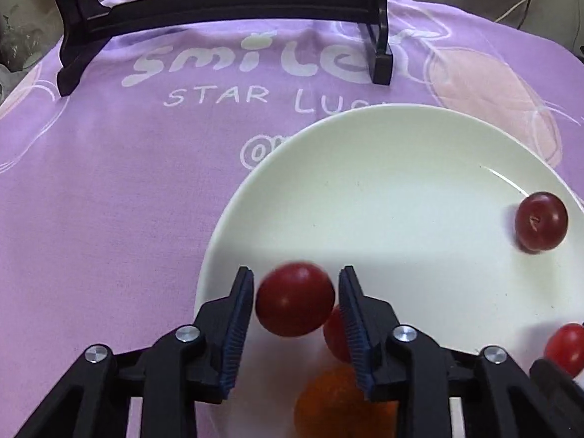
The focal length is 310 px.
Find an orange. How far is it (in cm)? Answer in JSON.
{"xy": [340, 412], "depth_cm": 8.9}
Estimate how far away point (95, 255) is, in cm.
16.0
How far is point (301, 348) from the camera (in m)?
0.134
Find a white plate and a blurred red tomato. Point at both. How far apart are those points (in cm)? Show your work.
White plate: at (400, 197), depth ≈ 17.9 cm
Blurred red tomato: at (295, 299), depth ≈ 11.8 cm
Offset across the image ≈ 7.6 cm
Depth offset = 17.9 - 11.8 = 6.1 cm
Distance = √(offset across the image² + depth offset²) = √(7.6² + 6.1²) = 9.7 cm
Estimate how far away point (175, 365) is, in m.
0.065
